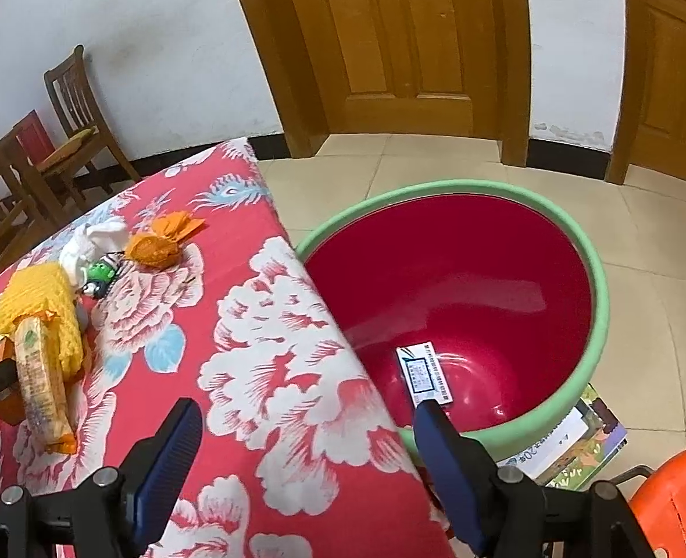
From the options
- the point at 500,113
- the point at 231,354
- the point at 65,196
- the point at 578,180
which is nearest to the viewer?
the point at 231,354

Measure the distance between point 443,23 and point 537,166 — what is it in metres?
0.648

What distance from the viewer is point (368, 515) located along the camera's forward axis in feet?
0.416

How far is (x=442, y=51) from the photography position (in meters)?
1.166

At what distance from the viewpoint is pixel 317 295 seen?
219 millimetres

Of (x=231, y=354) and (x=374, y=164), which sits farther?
(x=374, y=164)

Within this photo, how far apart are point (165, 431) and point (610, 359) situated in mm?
926

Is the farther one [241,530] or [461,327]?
[461,327]

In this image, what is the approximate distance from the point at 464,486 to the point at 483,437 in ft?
0.345

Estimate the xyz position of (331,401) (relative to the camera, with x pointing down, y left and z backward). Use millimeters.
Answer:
(59, 5, -167)

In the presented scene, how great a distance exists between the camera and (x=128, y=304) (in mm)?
245

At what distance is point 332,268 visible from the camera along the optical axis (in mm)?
328

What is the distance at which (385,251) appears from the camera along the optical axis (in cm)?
35.5

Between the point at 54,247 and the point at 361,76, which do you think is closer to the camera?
the point at 54,247

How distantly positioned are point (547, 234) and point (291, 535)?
0.920 feet

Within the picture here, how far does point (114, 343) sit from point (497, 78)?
1.481m

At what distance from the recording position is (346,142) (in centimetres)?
153.6

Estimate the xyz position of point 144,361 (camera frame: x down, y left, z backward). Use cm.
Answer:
(5.2, 13.0, -20.4)

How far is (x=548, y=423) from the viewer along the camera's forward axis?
0.533 feet

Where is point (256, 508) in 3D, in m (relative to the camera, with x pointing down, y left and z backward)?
(0.103, 0.038, -0.134)

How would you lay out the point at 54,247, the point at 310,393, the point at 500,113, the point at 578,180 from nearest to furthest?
the point at 310,393
the point at 54,247
the point at 578,180
the point at 500,113

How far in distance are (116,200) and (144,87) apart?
143.3 cm

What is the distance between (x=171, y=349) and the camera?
205 mm
